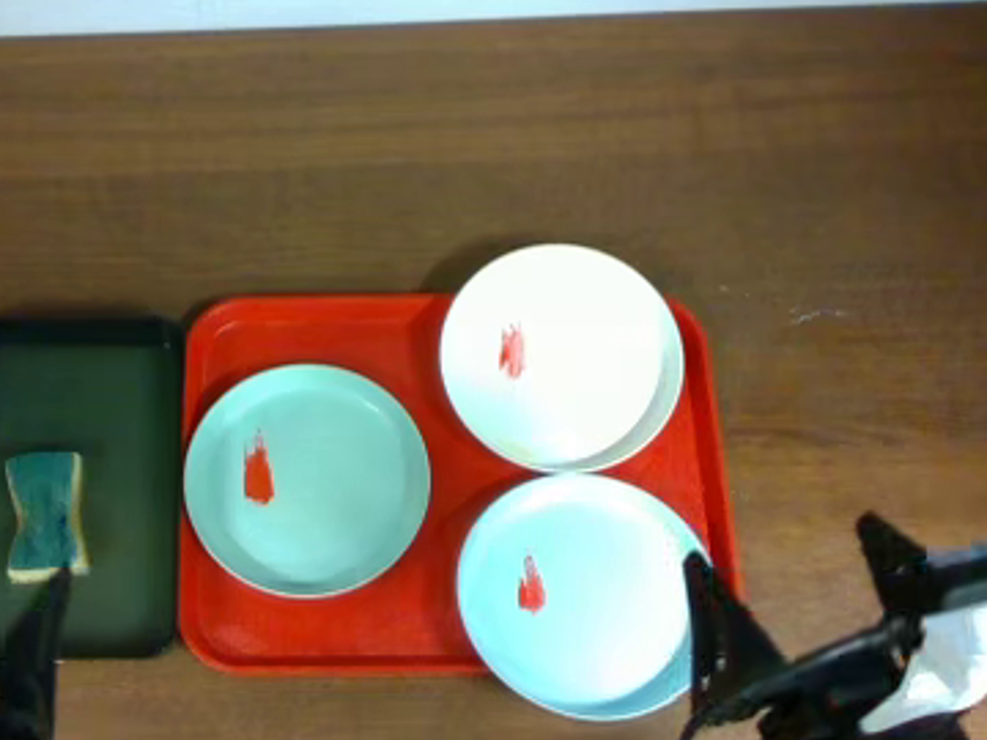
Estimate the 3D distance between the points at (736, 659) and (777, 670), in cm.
1.7
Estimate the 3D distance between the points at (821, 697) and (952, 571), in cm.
10.9
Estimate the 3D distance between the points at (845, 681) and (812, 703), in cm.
1.9
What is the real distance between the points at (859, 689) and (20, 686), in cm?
35.2
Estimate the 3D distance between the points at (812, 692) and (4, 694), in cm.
33.9
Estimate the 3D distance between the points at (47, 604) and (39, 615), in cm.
1.3
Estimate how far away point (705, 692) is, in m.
0.572
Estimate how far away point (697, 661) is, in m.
0.586
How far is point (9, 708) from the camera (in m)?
0.522
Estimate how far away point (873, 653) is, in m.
0.539
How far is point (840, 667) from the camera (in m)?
0.533
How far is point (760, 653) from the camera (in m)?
0.535
